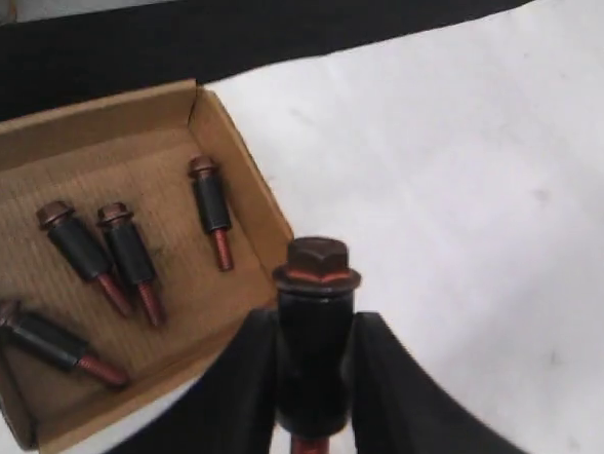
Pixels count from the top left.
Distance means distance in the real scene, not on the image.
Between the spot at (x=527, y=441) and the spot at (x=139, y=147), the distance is 320 mm.
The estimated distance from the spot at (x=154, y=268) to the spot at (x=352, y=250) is 131 mm.
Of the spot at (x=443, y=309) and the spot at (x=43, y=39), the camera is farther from the spot at (x=443, y=309).
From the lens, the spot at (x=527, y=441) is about 356 mm away.
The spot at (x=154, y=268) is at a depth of 265 mm.
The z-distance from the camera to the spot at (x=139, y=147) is 289 mm.
